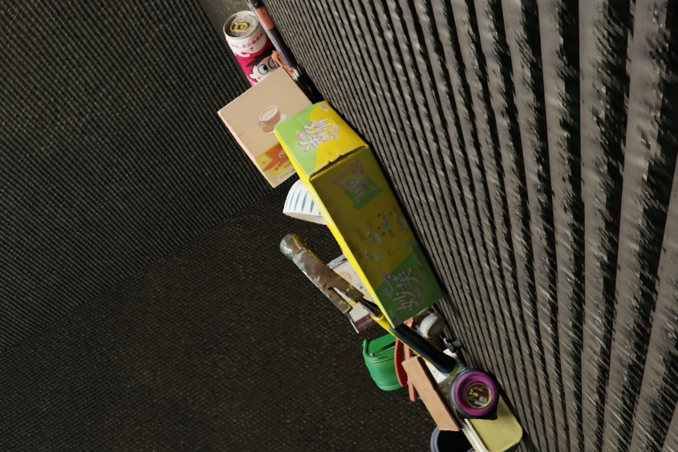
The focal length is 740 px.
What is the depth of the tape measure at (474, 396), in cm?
82.7
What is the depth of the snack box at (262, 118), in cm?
86.8
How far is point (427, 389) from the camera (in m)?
0.893
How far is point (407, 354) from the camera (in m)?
1.106
